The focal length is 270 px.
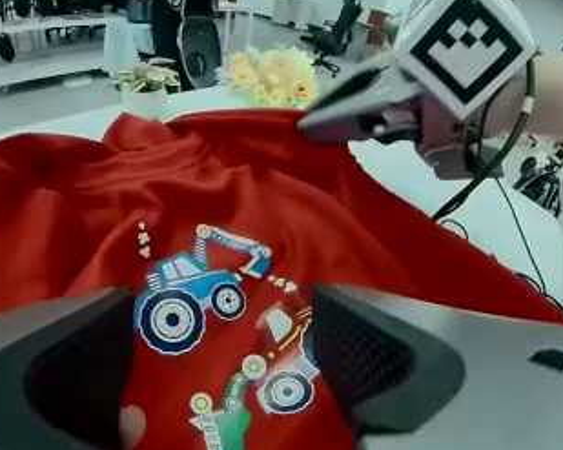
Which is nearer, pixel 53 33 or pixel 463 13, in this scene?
pixel 463 13

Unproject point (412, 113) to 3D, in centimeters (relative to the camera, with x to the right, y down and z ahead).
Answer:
(9.8, -7.6, 18.4)

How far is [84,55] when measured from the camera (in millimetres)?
1990

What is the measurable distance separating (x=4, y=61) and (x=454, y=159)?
3029 millimetres

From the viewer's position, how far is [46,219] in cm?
13.8

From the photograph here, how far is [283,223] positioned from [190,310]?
3.78 inches

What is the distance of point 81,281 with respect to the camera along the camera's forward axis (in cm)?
14.6

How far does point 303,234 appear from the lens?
0.216 m

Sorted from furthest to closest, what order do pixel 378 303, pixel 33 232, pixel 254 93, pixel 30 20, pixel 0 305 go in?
pixel 30 20
pixel 254 93
pixel 33 232
pixel 0 305
pixel 378 303

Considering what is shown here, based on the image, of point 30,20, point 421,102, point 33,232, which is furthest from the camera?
point 30,20

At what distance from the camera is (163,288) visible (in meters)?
0.167

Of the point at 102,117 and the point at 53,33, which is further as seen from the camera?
the point at 53,33

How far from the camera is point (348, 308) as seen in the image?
0.087 metres

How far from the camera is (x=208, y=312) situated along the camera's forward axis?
169 mm

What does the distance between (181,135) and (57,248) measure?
0.544ft

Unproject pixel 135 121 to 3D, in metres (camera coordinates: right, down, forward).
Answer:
(-0.151, -0.104, 0.243)

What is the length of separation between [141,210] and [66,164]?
0.070 metres

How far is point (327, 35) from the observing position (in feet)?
9.967

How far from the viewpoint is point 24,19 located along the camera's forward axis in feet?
4.179

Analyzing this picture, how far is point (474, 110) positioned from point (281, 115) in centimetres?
15.9

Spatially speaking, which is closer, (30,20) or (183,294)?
(183,294)

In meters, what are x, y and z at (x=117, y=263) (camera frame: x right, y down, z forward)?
(-0.104, 0.029, 0.162)

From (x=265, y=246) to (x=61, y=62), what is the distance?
3.039 metres
